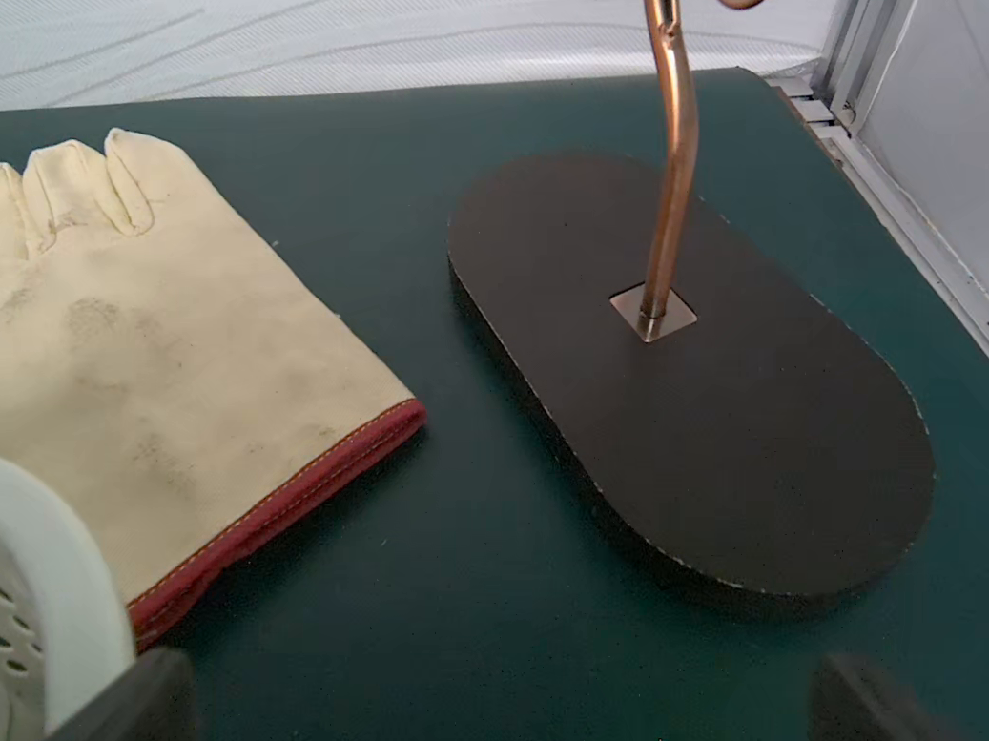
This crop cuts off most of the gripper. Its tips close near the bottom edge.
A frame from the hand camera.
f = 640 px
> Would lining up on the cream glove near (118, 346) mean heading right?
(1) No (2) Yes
(1) No
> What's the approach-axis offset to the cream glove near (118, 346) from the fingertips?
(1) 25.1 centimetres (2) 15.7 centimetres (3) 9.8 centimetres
(2) 15.7 centimetres
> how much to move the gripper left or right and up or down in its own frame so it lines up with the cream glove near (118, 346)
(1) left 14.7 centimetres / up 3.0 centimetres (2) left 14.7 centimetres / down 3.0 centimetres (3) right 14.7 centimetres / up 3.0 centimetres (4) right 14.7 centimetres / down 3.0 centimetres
(2) left 14.7 centimetres / down 3.0 centimetres
